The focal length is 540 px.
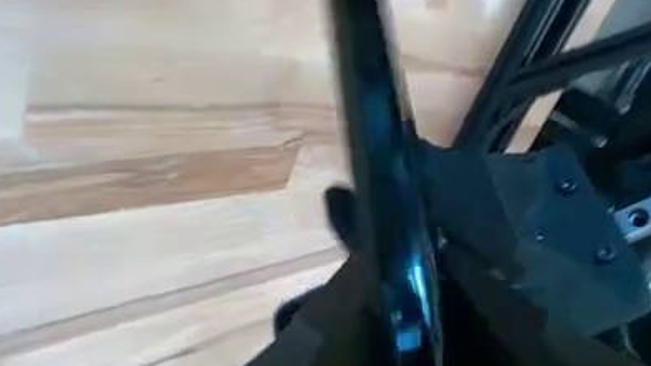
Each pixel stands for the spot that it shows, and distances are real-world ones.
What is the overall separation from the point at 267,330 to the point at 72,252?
0.203 m

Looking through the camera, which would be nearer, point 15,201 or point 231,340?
point 15,201

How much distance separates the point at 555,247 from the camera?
0.157m

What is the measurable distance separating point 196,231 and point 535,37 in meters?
0.315

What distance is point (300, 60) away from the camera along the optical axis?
0.292 m

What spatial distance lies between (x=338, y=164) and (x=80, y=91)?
0.183 m

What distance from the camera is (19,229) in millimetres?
241

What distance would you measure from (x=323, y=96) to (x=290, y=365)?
268 millimetres

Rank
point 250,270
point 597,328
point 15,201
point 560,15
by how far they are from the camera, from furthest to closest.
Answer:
1. point 560,15
2. point 250,270
3. point 15,201
4. point 597,328

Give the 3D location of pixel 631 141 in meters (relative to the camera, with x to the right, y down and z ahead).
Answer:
(0.106, -0.014, 0.179)

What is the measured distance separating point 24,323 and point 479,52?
0.342 meters

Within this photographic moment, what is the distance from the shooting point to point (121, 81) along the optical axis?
0.233 meters

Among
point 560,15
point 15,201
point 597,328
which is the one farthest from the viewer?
point 560,15

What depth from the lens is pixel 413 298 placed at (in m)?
0.069

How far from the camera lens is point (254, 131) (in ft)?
0.983

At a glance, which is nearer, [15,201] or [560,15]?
[15,201]

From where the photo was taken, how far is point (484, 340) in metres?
0.072

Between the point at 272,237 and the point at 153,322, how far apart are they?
0.090 m

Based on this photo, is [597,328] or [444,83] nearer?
[597,328]

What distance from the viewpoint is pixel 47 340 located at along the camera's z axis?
0.288 m

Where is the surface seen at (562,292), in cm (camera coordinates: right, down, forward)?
(6.6, 3.0, 14.5)

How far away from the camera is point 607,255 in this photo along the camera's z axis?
0.156 m

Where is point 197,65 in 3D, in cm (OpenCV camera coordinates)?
(-5.8, -5.4, 25.2)
